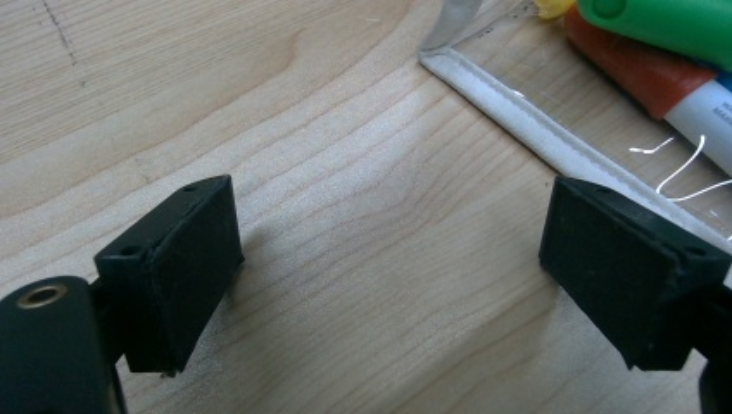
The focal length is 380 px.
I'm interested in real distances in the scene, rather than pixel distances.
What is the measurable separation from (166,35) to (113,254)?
106 millimetres

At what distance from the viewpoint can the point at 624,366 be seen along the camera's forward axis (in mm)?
91

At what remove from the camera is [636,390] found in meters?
0.089

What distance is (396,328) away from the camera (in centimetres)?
9.5

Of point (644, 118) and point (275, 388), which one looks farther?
point (644, 118)

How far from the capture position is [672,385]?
8.9cm

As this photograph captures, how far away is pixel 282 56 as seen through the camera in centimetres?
13.1

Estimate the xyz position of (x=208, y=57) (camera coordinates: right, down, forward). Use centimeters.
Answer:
(-5.5, -5.2, 13.0)

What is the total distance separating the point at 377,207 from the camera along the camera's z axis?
108 mm

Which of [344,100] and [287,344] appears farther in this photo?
[344,100]

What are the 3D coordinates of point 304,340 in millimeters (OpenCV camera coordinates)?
(-15, 33, 94)

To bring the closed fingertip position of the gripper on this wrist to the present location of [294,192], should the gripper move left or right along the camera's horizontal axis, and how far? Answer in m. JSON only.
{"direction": "left", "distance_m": 0.031}

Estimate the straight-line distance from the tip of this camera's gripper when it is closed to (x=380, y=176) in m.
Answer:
0.012

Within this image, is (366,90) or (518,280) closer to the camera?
(518,280)

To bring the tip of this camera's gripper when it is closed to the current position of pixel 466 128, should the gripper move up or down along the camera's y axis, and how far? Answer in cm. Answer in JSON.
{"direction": "up", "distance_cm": 2.7}

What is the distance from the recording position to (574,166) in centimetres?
10.9

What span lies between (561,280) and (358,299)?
5.0cm

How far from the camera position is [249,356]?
0.301 ft

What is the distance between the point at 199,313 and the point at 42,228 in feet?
0.218

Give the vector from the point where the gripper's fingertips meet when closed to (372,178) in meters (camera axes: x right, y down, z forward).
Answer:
(-0.008, -0.011, 0.001)

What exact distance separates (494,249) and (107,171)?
0.379 feet

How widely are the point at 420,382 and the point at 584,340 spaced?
4.3 cm

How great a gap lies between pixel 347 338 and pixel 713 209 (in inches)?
4.33

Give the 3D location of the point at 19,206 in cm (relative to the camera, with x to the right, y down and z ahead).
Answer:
(-9.9, 0.0, 10.7)

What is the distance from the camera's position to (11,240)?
0.102m
